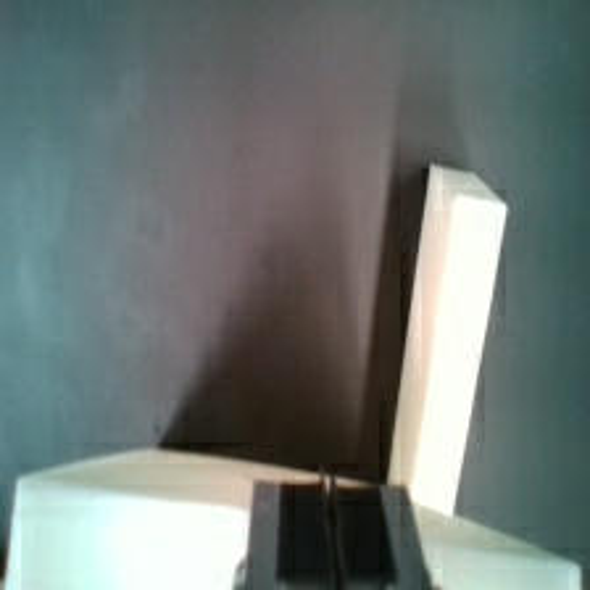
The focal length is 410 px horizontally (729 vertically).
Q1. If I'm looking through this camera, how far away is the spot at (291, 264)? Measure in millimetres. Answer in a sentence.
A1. The range from the camera to the spot at (291, 264) is 194 mm.

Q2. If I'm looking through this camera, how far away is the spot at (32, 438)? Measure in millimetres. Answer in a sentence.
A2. The range from the camera to the spot at (32, 438) is 207 mm.

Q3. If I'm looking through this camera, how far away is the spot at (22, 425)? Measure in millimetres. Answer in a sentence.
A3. The range from the camera to the spot at (22, 425) is 205 mm.

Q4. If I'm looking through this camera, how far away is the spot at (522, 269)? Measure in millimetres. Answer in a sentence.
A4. The range from the camera to the spot at (522, 269) is 201 mm.

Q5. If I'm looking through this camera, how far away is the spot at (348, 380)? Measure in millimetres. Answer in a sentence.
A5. The range from the camera to the spot at (348, 380) is 209 mm.

